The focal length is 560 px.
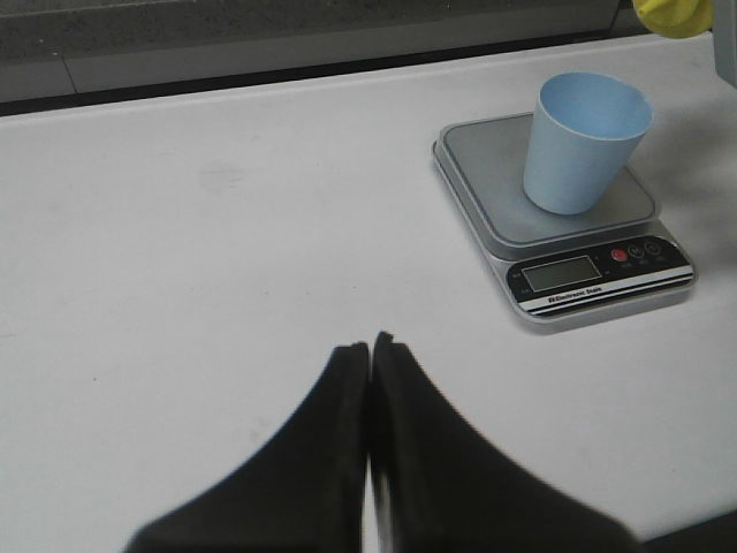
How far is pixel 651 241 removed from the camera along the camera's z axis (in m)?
0.438

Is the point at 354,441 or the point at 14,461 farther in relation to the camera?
the point at 14,461

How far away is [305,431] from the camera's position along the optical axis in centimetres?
8.4

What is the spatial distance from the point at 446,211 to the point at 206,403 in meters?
0.246

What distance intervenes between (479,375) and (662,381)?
0.123 metres

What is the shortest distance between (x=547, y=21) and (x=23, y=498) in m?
0.649

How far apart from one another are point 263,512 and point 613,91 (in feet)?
1.357

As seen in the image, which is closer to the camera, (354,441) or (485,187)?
(354,441)

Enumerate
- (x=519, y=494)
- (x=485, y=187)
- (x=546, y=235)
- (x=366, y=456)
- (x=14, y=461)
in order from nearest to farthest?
(x=519, y=494), (x=366, y=456), (x=14, y=461), (x=546, y=235), (x=485, y=187)

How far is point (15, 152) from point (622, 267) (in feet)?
1.717

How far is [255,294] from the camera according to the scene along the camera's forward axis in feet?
1.377

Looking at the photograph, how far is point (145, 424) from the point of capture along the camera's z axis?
35.3 cm

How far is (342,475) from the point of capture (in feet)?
0.235

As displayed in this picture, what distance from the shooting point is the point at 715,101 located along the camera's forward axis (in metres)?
0.596

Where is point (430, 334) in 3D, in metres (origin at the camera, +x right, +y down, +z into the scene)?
(0.043, 0.060, 0.401)

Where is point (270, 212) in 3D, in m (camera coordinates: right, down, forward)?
(-0.084, -0.032, 0.475)

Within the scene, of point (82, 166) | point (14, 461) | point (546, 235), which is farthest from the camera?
point (82, 166)

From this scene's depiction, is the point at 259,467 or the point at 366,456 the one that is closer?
the point at 259,467

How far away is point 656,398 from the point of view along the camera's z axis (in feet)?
1.231

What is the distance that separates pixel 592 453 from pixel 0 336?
1.302 ft

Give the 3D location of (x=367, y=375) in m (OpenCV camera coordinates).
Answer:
(0.000, 0.025, 0.112)

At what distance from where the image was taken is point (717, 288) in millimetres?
436

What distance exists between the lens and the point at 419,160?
52.4 centimetres
